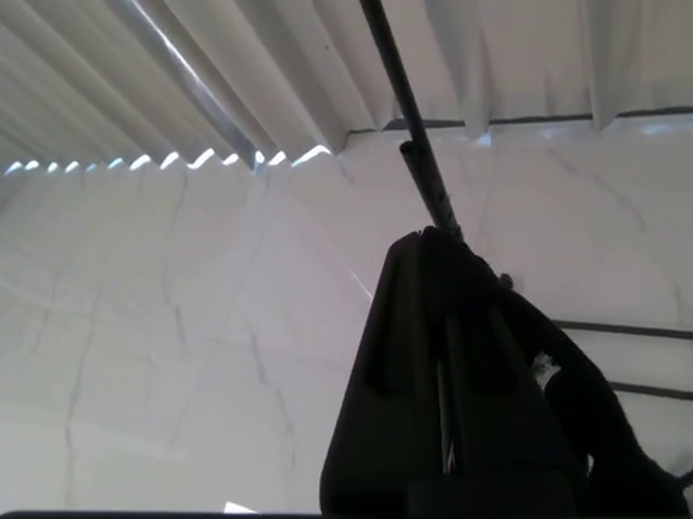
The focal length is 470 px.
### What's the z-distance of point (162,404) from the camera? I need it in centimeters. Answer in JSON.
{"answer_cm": 153.4}

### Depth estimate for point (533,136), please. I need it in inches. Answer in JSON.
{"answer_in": 58.4}

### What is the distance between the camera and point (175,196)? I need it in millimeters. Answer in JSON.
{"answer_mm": 2092}

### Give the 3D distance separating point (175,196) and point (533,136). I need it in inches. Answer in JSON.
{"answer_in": 58.3}

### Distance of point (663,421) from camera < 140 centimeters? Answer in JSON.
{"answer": true}

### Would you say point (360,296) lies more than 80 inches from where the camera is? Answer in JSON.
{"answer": false}

